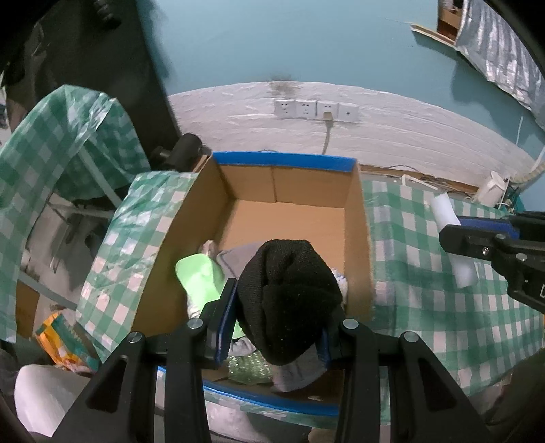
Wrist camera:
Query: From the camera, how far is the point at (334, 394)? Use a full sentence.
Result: The distance between the lens and the point at (334, 394) is 0.188m.
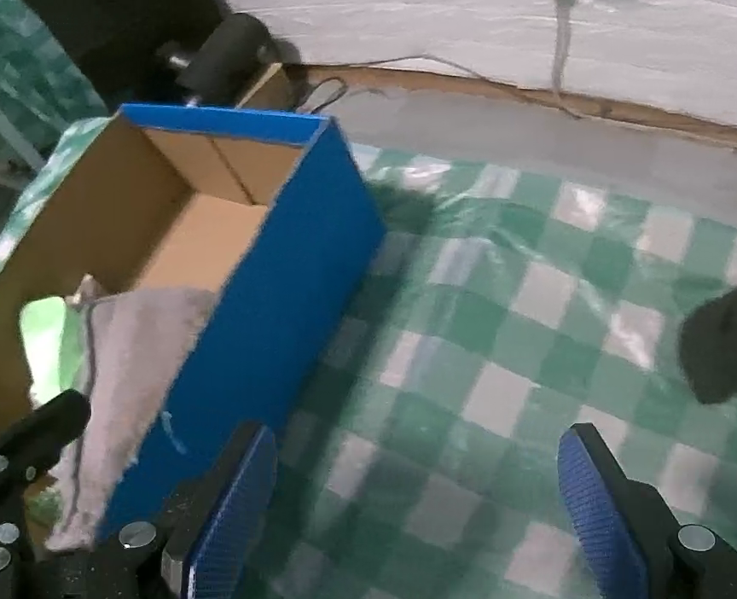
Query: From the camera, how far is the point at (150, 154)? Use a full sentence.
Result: The distance between the lens and the point at (150, 154) is 0.419m.
